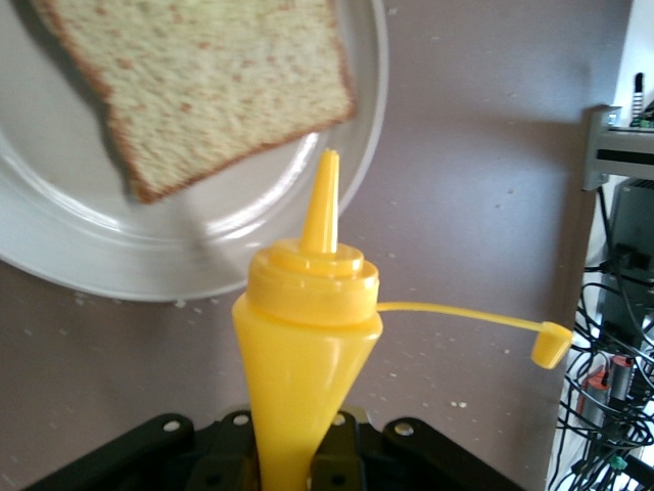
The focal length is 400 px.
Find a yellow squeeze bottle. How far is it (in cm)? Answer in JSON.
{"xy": [308, 321], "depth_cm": 10.1}
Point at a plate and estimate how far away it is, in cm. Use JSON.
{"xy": [76, 230], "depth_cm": 16.2}
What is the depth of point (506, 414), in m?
0.48
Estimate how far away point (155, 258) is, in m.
0.18
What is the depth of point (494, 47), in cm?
28.3
